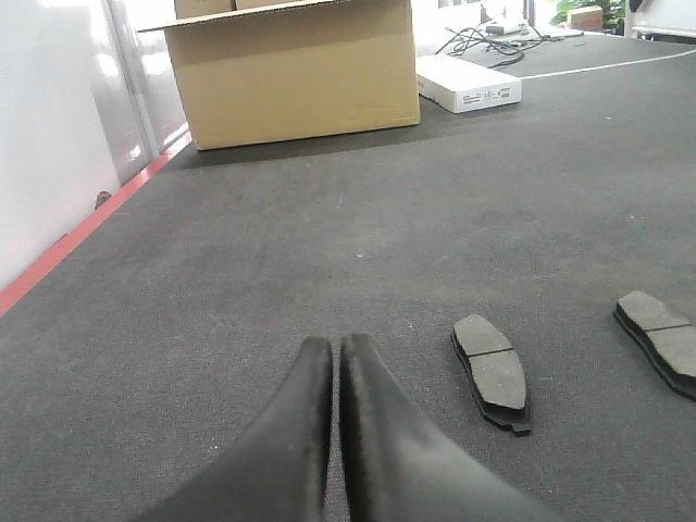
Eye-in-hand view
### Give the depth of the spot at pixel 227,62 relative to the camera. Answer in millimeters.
approx. 1023 mm

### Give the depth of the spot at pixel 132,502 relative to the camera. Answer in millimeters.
approx. 315 mm

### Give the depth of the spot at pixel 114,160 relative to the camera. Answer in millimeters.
approx. 996 mm

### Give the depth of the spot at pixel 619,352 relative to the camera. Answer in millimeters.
approx. 371 mm

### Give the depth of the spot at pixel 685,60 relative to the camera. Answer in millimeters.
approx. 1244 mm

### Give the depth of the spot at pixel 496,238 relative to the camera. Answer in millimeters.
approx. 554 mm

